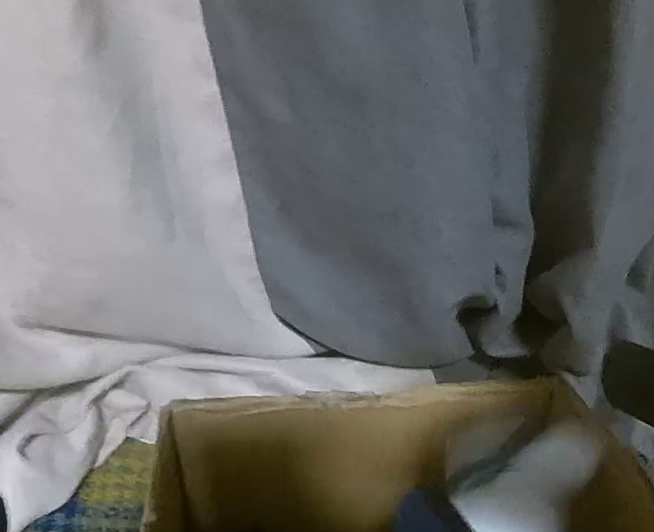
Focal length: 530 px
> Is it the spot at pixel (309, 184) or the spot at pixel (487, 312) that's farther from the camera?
The spot at pixel (487, 312)
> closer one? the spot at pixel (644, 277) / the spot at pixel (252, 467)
The spot at pixel (252, 467)
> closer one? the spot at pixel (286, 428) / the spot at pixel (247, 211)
The spot at pixel (286, 428)
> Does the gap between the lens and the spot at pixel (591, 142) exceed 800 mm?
No
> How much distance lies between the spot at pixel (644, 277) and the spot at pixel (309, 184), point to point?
Around 336 mm
